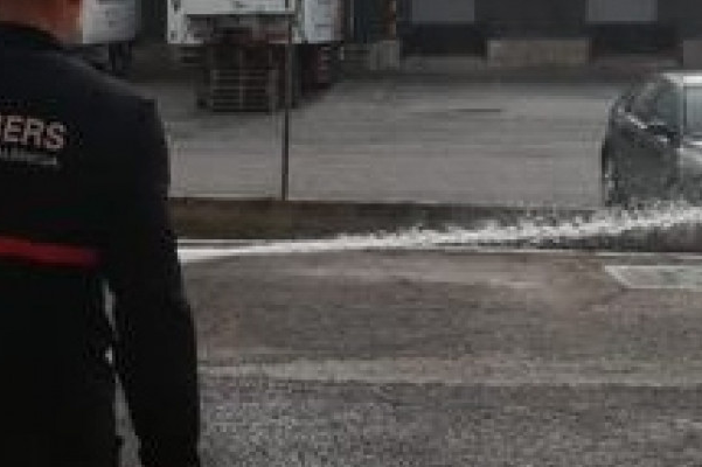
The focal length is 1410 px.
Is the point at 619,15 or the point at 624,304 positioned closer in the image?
the point at 624,304

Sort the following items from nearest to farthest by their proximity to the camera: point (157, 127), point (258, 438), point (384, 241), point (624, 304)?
point (157, 127) < point (258, 438) < point (624, 304) < point (384, 241)

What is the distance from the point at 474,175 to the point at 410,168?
999 mm

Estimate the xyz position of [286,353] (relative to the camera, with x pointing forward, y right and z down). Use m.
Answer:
(7.37, -0.33, 0.62)

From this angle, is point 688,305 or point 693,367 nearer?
point 693,367

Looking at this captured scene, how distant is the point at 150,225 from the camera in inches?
97.2

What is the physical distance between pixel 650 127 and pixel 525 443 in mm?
7098

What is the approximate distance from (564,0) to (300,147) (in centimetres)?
1863

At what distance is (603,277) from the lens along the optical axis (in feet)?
31.7

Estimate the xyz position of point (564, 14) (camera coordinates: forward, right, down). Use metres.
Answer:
(36.57, 5.56, -5.69)

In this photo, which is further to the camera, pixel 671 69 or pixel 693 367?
pixel 671 69

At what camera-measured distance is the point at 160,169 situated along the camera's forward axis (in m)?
2.51

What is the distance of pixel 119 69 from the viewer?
109 ft

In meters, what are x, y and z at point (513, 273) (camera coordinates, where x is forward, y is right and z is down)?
(9.72, 1.12, 0.28)

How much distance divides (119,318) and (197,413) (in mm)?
230

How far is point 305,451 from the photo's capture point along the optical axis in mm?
5785

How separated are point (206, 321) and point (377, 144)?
12.3m

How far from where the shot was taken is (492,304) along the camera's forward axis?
8668 millimetres

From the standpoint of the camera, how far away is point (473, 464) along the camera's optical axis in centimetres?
567

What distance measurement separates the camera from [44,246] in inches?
96.4

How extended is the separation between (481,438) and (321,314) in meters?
2.42

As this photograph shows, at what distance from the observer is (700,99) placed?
1253cm

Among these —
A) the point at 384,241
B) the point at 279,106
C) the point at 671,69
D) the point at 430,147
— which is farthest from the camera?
the point at 671,69
